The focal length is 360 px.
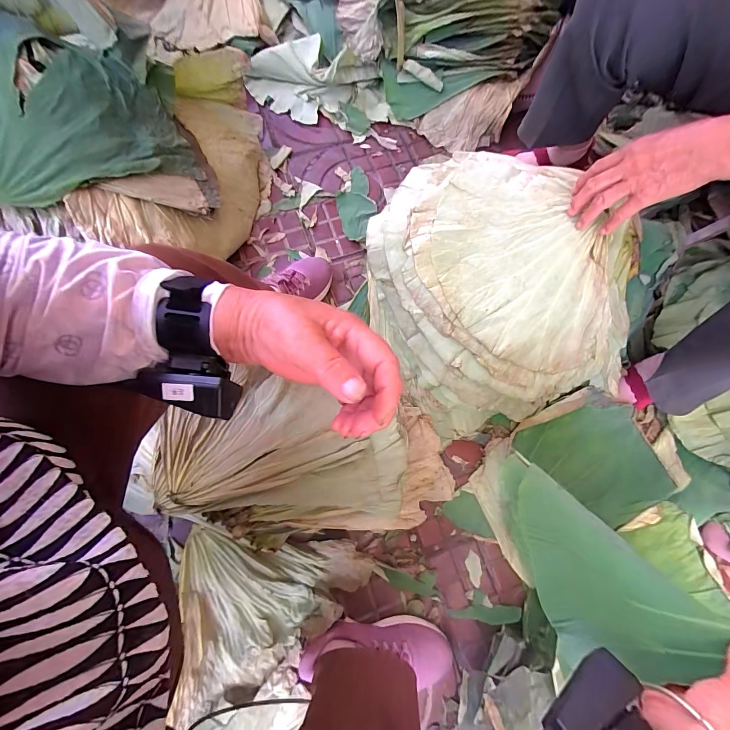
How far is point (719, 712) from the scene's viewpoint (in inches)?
9.84

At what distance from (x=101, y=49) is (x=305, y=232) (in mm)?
425

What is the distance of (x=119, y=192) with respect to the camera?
57.2cm

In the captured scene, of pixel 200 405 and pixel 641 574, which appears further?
pixel 641 574

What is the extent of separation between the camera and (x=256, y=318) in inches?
9.06

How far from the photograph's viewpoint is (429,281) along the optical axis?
0.57 metres

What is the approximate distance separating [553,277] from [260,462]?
1.737ft

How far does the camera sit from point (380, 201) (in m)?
0.82

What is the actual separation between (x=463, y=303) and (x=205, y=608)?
64.3 centimetres

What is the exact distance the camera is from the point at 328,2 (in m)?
0.88

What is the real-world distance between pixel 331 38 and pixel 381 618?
1282mm

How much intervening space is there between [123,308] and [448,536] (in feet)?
2.04

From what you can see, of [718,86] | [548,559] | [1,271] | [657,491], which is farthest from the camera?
[657,491]

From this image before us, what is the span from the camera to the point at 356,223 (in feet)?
2.65

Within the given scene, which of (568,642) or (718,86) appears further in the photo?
(718,86)

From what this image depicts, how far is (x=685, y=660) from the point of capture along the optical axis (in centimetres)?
29.8

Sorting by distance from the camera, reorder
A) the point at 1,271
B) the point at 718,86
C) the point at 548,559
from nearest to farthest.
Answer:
the point at 1,271
the point at 548,559
the point at 718,86

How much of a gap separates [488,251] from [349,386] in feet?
1.50

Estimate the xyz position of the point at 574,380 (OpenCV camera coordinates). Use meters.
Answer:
(0.339, 0.026, 0.576)

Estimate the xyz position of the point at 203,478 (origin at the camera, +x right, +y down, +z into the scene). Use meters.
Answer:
(-0.247, 0.173, 0.544)

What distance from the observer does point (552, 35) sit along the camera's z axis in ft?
2.51

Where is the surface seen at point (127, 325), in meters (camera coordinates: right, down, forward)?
(-0.162, -0.027, 0.242)

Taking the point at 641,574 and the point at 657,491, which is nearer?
the point at 641,574
